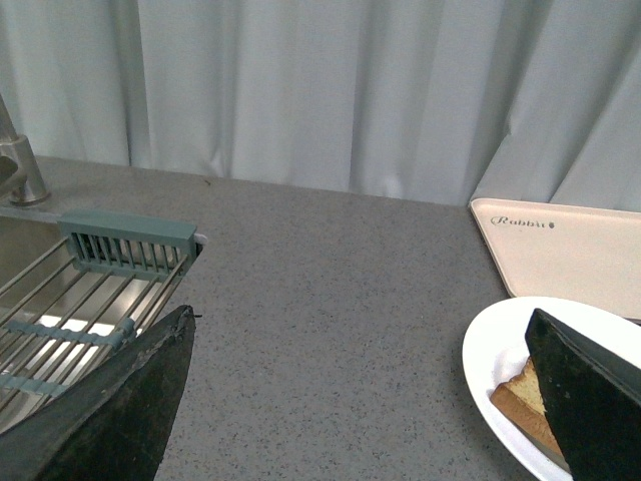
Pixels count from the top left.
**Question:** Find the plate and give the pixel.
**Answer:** column 490, row 350

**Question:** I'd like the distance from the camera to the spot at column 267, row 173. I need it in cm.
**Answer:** 69.3

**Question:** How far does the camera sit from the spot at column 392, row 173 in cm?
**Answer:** 66.6

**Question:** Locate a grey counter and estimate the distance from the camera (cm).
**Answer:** column 331, row 300, 45.7 centimetres

